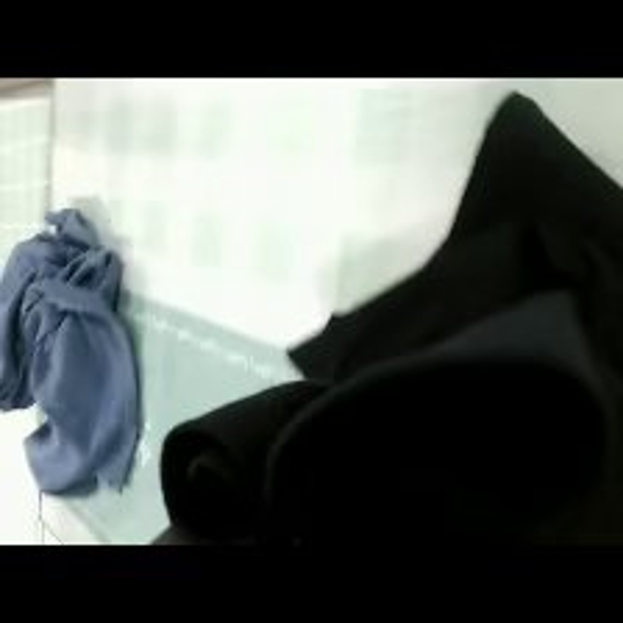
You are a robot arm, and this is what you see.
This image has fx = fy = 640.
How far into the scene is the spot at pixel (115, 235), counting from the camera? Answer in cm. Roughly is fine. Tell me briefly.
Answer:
The range from the camera to the spot at pixel (115, 235) is 64 cm.
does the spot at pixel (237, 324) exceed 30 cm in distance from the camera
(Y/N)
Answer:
Y
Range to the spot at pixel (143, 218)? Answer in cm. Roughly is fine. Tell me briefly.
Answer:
Looking through the camera, the spot at pixel (143, 218) is about 59 cm away.
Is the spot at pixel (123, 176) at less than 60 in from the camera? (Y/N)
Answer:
Y
